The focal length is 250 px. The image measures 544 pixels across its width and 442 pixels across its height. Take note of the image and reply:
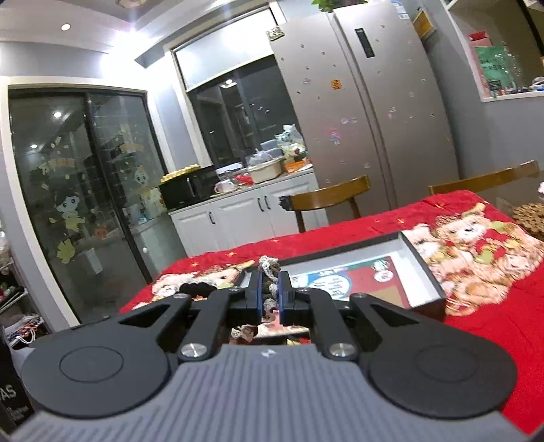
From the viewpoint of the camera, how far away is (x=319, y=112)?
4.428 feet

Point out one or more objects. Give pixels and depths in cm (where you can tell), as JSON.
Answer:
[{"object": "round woven mat", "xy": [530, 218]}, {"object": "box", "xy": [425, 269], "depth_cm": 30.2}]

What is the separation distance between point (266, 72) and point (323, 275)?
2.178 metres

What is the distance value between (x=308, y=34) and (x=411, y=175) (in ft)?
3.403

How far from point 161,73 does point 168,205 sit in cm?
143.0

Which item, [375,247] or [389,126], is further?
[389,126]

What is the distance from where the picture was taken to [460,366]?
3.9 cm

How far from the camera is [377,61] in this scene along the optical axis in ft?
3.831

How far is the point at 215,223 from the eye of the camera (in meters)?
2.118

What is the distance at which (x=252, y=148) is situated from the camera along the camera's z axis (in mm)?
2338

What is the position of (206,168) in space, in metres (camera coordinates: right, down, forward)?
(-0.564, -0.431, 2.225)

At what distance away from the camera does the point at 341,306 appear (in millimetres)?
86

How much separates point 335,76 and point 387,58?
13.64 inches

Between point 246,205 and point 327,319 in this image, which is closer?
point 327,319

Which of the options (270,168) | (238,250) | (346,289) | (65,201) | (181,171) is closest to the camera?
(346,289)

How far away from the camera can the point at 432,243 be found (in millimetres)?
405

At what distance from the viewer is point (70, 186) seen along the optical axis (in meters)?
1.373

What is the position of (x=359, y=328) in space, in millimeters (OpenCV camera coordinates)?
(30, 37, 74)
